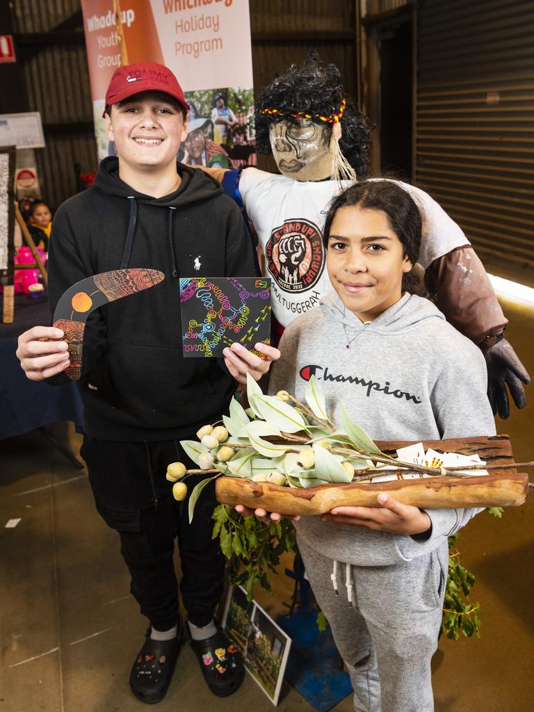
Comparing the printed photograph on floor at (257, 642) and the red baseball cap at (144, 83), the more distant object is the printed photograph on floor.
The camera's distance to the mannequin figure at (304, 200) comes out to 2.51 metres.
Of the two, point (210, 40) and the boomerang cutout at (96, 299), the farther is point (210, 40).
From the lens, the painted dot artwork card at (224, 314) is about 2.16 metres away.
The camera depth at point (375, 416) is 2.07 metres.
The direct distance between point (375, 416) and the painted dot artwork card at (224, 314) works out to 0.40 metres.
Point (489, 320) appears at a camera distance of 2.37 metres.
